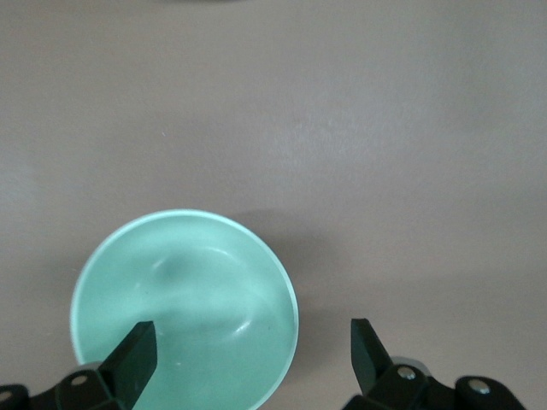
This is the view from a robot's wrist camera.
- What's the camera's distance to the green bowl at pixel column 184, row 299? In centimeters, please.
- The green bowl at pixel column 184, row 299 sits about 23.2 cm away.
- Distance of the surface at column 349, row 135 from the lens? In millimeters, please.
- Roughly 236 mm.
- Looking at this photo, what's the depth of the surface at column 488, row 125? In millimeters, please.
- Estimated at 236 mm.
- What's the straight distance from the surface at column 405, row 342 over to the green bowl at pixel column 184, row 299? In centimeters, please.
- Around 16.3 cm, point to point.
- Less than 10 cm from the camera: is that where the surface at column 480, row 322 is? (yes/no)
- No.
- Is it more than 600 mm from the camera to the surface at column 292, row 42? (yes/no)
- No.
